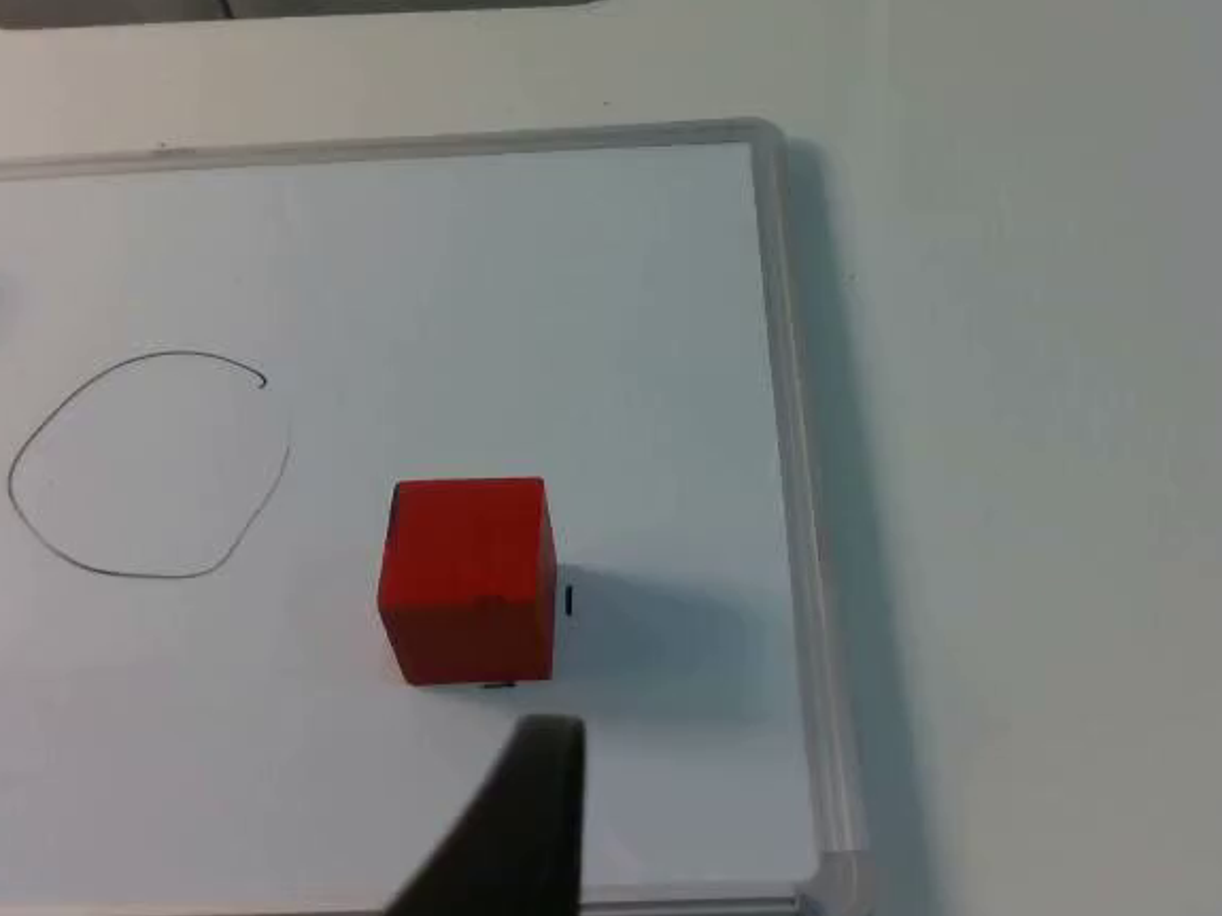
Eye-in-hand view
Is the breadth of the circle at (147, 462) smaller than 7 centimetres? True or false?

false

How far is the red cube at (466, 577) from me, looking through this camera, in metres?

approx. 0.401 metres

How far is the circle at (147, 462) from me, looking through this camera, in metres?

approx. 0.513 metres

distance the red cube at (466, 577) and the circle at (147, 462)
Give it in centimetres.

approx. 18.3 centimetres

